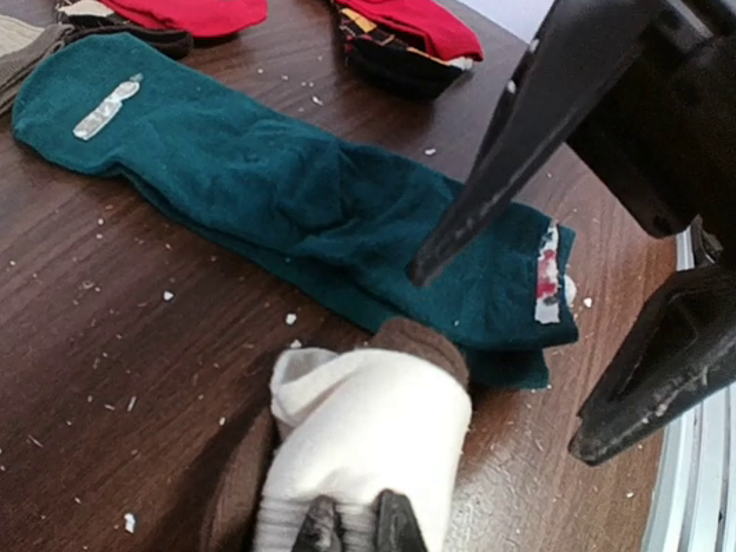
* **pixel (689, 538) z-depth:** 145mm
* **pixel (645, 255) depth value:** 255mm
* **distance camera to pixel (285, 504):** 89mm
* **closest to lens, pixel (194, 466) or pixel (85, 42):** Pixel (194, 466)
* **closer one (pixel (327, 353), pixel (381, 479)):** Pixel (381, 479)
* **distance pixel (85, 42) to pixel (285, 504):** 201mm
